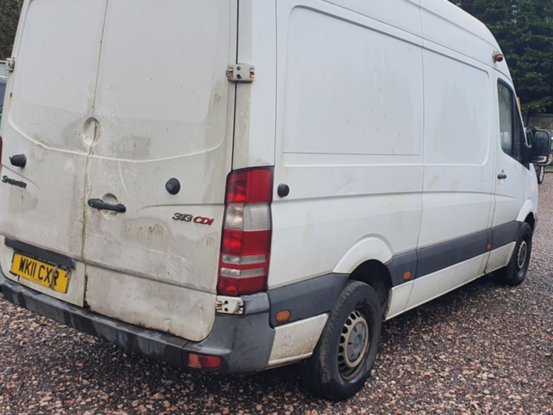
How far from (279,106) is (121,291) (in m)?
1.22

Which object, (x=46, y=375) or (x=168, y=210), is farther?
(x=46, y=375)

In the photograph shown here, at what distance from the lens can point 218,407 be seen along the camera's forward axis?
10.6 feet

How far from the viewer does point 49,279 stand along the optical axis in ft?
10.5

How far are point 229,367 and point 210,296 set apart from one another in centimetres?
35

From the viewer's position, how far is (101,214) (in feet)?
9.73

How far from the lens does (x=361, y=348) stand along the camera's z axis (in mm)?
3488

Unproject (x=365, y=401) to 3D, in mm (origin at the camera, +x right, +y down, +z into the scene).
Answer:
(518, 1128, 3427)

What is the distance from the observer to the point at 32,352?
382cm

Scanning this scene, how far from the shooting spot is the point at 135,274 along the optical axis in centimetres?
289

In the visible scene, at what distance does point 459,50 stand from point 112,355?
11.0ft

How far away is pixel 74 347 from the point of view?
3886 millimetres

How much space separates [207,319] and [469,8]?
13.2 m

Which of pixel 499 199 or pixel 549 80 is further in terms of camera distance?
pixel 499 199

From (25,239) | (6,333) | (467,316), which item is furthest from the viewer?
(467,316)

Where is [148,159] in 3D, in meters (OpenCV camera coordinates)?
(-0.62, -0.24, 2.80)

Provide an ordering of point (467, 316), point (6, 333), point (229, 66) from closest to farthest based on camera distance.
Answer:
1. point (229, 66)
2. point (6, 333)
3. point (467, 316)

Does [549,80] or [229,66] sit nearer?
[229,66]

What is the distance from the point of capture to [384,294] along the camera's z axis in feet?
12.2

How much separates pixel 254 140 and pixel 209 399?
1578 mm

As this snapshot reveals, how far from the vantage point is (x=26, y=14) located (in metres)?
3.43

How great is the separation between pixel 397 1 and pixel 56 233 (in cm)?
247

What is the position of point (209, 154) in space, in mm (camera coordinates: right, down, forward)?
(-309, -243, 2650)
